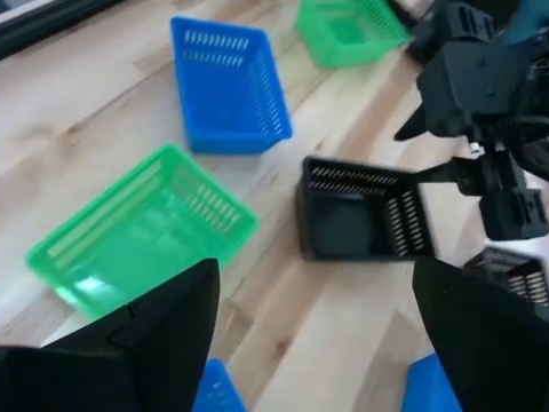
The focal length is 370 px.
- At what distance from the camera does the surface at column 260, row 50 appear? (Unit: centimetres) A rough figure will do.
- 46 cm
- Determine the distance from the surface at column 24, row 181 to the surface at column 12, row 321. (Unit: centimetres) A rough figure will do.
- 12 cm
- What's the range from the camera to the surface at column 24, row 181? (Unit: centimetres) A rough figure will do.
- 34 cm
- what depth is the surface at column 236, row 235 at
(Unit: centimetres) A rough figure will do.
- 37 cm
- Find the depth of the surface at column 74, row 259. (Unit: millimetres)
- 317 mm
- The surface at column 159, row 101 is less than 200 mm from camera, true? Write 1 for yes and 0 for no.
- 0
